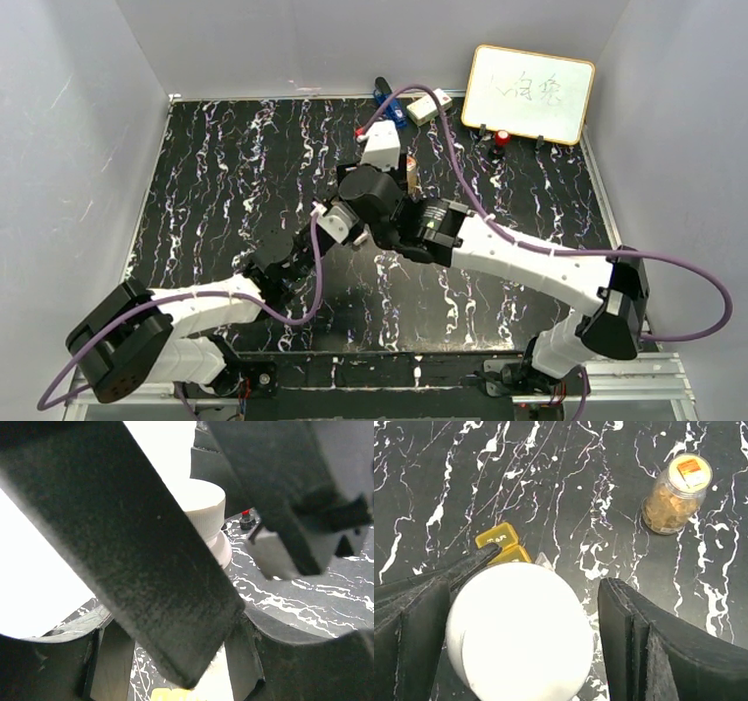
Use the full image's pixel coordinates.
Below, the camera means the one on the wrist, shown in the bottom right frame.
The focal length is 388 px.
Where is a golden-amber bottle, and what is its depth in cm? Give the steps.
Position in the image: (675, 494)
Edges: (656, 482), (699, 507)
Apparent size = √((699 - 656)² + (507 - 482)²) = 50 px
True size ≈ 4.9 cm
Depth = focal length · true size / apparent size = 388 · 4.9 / 50 = 38.0 cm
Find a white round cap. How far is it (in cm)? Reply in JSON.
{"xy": [518, 641], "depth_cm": 11.1}
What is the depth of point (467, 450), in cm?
47.4
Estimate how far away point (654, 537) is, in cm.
42.6
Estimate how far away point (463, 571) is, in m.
0.164
